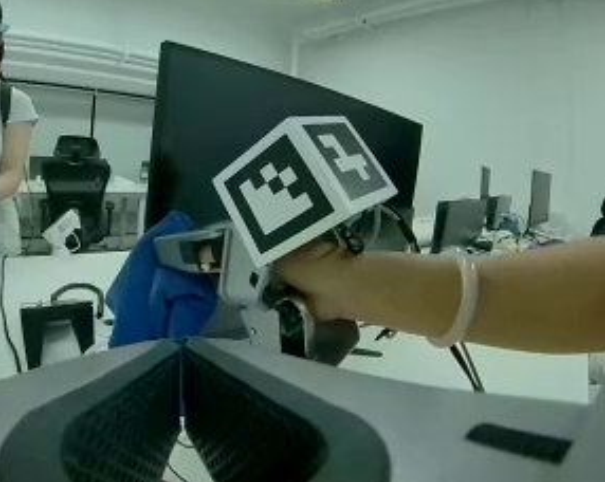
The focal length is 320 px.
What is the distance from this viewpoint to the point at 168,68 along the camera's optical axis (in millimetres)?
262

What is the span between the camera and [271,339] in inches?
9.30

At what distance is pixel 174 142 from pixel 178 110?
0.033 meters

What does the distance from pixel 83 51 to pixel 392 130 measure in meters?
2.916

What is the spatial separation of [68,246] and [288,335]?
988mm

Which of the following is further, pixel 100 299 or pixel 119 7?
pixel 119 7

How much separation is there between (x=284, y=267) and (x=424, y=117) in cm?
361.8

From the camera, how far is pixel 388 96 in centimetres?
351.2

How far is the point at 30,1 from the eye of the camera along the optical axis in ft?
5.301

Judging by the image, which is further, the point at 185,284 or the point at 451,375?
the point at 451,375

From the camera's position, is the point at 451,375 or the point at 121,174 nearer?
the point at 451,375

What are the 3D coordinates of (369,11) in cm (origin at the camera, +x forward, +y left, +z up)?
(322.3, -93.0, 250.3)

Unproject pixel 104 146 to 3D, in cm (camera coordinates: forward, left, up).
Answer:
(294.4, 213.9, 102.8)

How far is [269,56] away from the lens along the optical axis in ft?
12.401

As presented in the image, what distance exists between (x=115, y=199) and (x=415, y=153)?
2.618 m

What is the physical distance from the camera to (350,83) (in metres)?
3.742

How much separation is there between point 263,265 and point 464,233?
162.0cm

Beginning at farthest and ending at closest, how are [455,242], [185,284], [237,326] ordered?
[455,242], [237,326], [185,284]

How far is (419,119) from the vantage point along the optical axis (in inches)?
133.05

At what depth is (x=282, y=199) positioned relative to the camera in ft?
0.597

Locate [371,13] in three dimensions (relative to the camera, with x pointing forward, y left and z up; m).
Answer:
(3.219, -0.946, 2.467)

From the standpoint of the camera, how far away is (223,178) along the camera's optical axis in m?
0.194

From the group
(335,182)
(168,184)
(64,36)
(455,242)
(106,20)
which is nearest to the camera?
(335,182)
